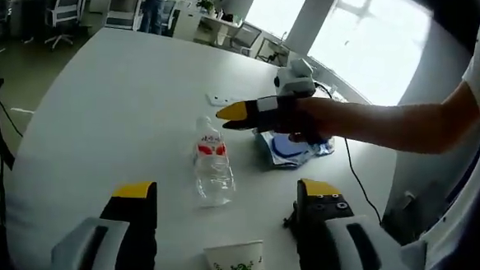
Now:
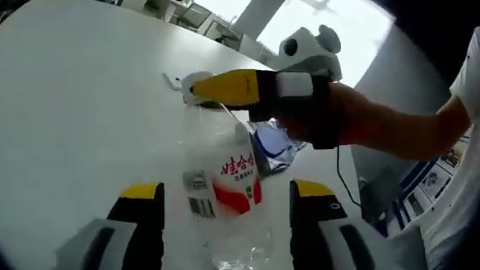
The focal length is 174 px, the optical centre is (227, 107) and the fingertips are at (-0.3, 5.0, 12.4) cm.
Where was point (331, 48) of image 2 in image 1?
[304, 74]
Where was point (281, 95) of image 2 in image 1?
[259, 111]
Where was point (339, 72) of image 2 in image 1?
[309, 90]
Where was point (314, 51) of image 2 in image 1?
[285, 81]
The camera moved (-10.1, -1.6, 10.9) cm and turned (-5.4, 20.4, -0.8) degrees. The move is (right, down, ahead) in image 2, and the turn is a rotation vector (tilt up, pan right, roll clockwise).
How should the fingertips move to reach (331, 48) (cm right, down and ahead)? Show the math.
Same point in image 1: (304, 74)
Lens distortion: too large to triangulate
Depth by eye ≈ 17.8 cm
Right of the camera ≈ 12.9 cm
Down from the camera ≈ -7.4 cm
From the fingertips = (right, down, depth) - fingertips = (12.9, -7.4, 17.8) - (-0.3, 5.0, 12.4) = (13.2, -12.4, 5.4) cm
Between the fingers? no
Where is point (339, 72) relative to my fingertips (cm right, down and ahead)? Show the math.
Same point in image 1: (309, 90)
Lens distortion: too large to triangulate
Depth by eye ≈ 18.0 cm
Right of the camera ≈ 14.0 cm
Down from the camera ≈ -4.3 cm
From the fingertips = (right, down, depth) - fingertips = (14.0, -4.3, 18.0) - (-0.3, 5.0, 12.4) = (14.3, -9.3, 5.6) cm
Between the fingers? no
